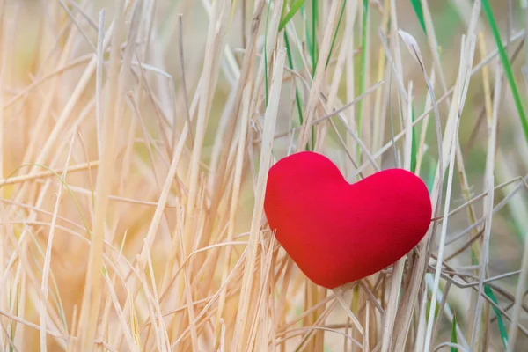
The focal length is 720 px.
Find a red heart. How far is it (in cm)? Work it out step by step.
Position in the image: (343, 216)
Edges: (264, 206), (426, 229)
Span in the image = √((426 − 264)² + (229 − 206)²) = 164 px
True span ≈ 9.8 cm
Distance from the camera = focal length × true span / span in the image = 720 × 9.8 / 164 = 43.0 cm
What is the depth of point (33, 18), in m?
0.601
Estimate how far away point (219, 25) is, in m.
0.463
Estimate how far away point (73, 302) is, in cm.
57.3
